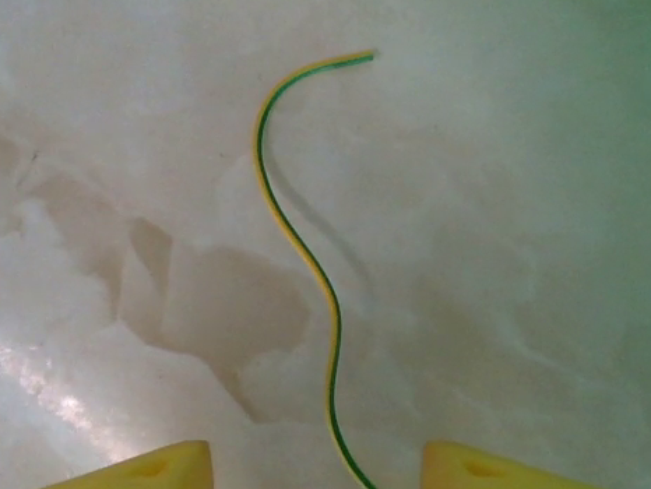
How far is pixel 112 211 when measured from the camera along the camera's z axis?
10.7cm

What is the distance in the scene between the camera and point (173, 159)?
0.107m

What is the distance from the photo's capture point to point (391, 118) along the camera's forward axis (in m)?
0.105

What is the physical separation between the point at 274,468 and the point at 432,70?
0.270 ft

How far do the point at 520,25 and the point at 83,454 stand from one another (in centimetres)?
11.9

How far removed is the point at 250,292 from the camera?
0.106m

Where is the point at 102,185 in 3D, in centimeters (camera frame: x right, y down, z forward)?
(-4.4, -1.2, 10.7)

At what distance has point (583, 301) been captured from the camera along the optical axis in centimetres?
10.4

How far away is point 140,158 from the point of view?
0.107m

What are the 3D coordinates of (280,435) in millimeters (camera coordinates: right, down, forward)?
(-9, 37, 106)

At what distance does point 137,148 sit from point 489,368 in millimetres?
80

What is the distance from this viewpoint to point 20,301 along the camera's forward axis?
108 millimetres

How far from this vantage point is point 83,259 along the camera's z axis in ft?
0.352

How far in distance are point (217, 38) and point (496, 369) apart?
83 mm

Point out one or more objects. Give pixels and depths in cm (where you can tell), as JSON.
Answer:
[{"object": "yellow-green cable", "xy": [289, 228]}, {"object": "desk", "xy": [49, 88], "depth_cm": 10.7}]
